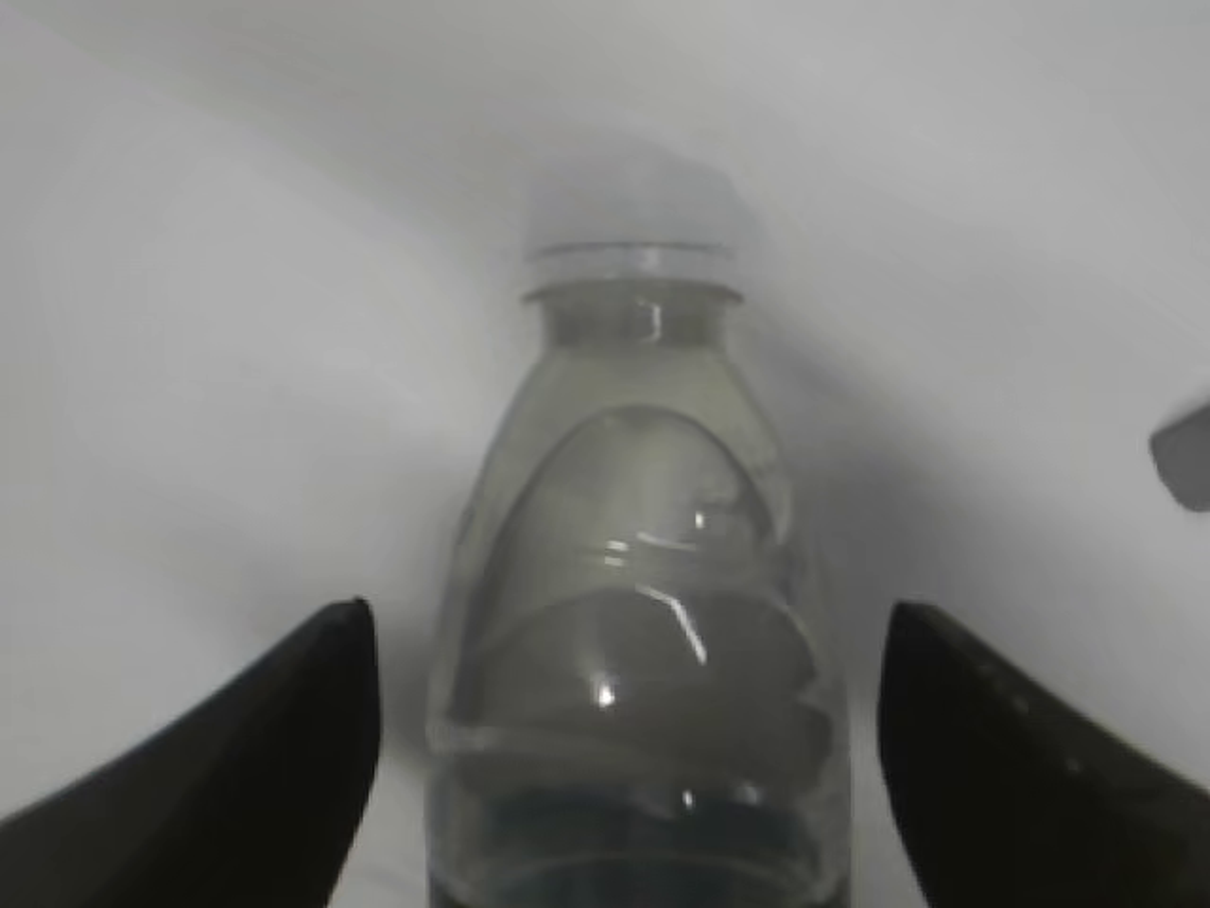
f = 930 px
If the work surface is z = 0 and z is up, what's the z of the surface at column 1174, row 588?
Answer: 0.0 centimeters
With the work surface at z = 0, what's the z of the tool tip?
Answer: 4.3 centimeters
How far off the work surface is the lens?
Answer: 16.4 centimeters
